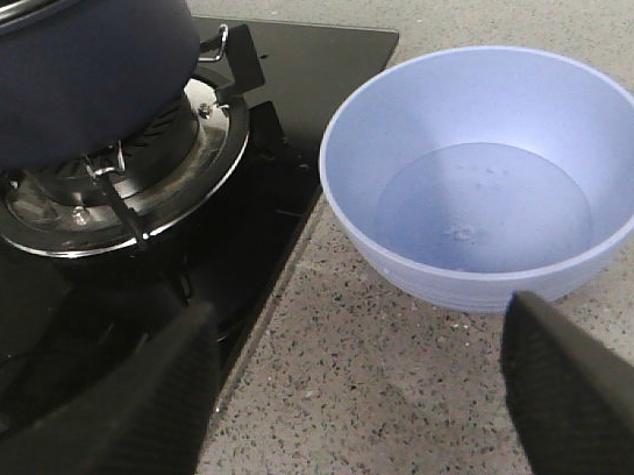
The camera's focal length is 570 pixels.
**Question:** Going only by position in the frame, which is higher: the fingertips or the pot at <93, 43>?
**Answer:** The pot at <93, 43>.

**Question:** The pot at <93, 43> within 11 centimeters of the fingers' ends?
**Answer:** No.

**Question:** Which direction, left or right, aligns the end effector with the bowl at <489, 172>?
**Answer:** Right.

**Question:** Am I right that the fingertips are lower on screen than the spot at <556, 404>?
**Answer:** No.

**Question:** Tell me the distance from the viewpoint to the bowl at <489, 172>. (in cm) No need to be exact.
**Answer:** 32 centimeters.

